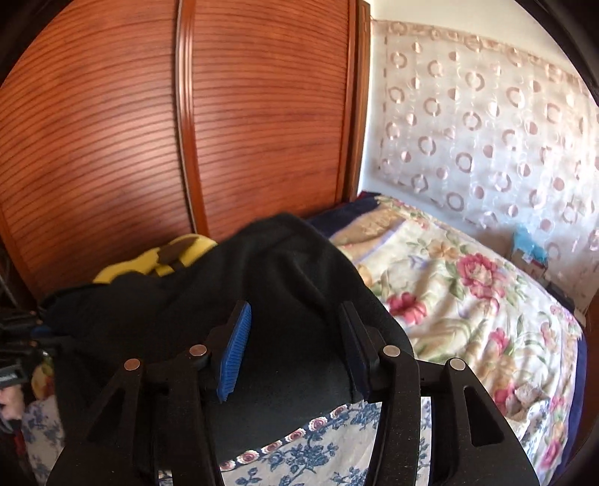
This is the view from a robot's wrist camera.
Tell me: point (370, 127) or point (229, 263), which is nearer the camera?
That's point (229, 263).

Tell me: point (433, 202) or point (306, 241), which is nearer the camera?
That's point (306, 241).

Tell me: point (237, 273) or point (377, 96), which is nearer the camera?
That's point (237, 273).

